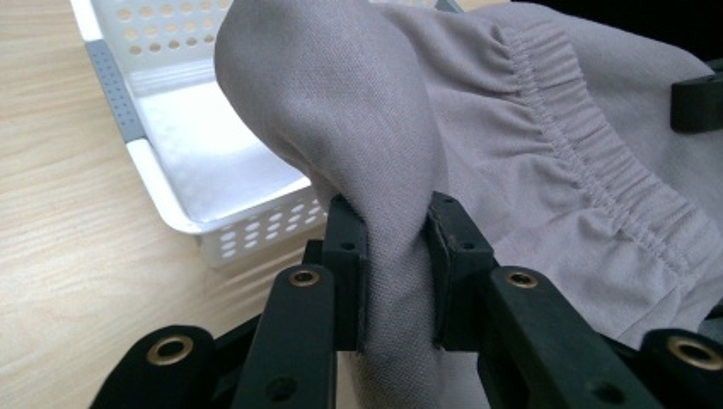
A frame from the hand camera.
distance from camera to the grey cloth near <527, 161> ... 0.176 meters
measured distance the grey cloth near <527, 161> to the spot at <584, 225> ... 0.040 meters
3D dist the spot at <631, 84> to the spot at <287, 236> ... 0.223 meters
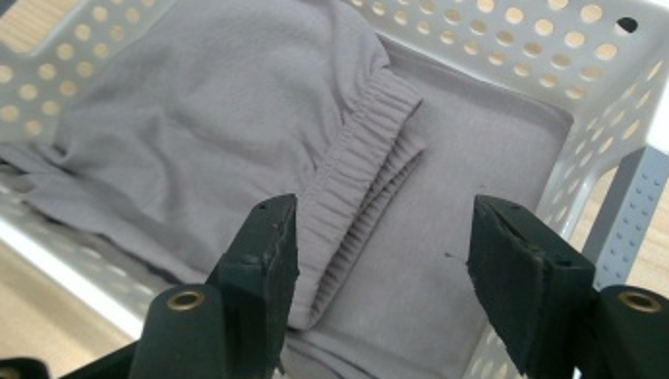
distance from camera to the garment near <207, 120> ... 0.230 meters
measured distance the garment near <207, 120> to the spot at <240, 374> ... 0.178 meters
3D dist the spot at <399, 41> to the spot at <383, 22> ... 0.015 meters
